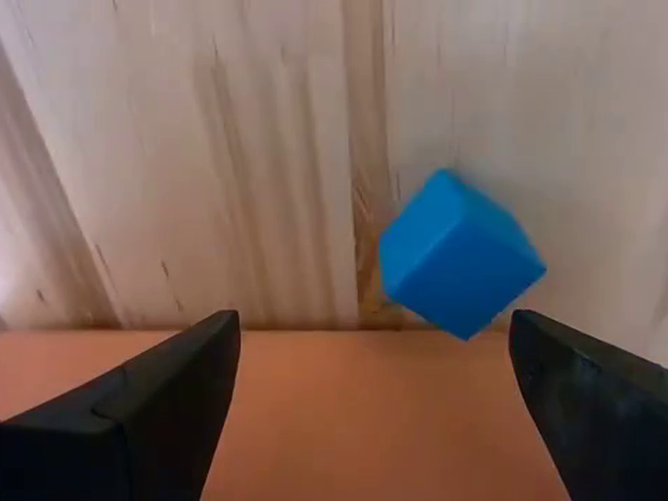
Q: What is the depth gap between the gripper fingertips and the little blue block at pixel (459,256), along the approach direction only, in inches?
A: 0.3 inches
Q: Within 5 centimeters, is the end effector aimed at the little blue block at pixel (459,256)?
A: Yes
